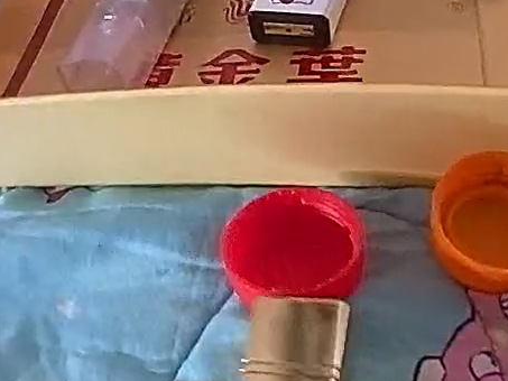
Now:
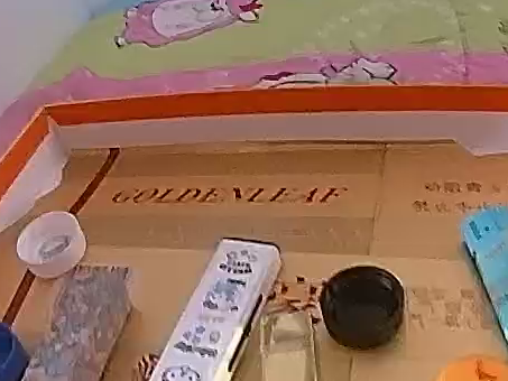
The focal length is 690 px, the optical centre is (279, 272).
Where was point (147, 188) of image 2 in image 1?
out of view
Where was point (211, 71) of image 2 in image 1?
out of view
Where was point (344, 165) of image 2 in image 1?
out of view
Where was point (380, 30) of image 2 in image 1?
out of view
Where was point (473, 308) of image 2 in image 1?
out of view
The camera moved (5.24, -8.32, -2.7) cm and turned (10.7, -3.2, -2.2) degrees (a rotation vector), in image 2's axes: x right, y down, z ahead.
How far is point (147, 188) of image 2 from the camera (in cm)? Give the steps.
Match in image 1: out of view, so can't triangulate
Depth by eye ≈ 34.2 cm
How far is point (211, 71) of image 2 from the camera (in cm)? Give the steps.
Match in image 1: out of view, so can't triangulate
Depth by eye ≈ 42.9 cm
